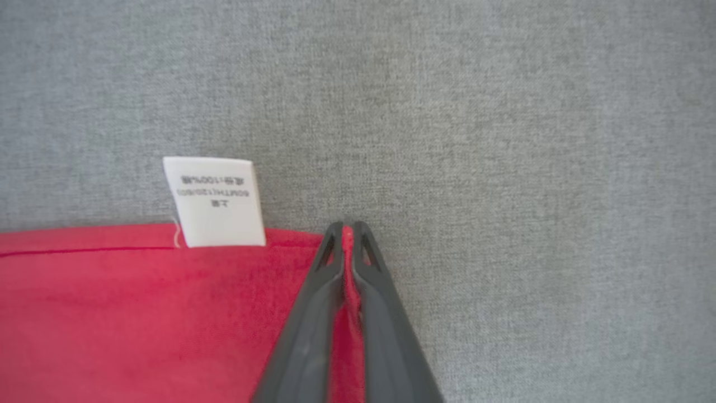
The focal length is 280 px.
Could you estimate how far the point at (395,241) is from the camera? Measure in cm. Depth: 9.6 cm.
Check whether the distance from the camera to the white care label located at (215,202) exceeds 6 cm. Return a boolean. True
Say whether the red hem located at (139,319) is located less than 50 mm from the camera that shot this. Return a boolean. False
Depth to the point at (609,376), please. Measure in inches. It's about 4.1 in away.
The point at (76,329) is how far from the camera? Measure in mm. Roughly 99 mm from the viewpoint.
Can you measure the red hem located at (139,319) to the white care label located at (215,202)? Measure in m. Just about 0.058 m.
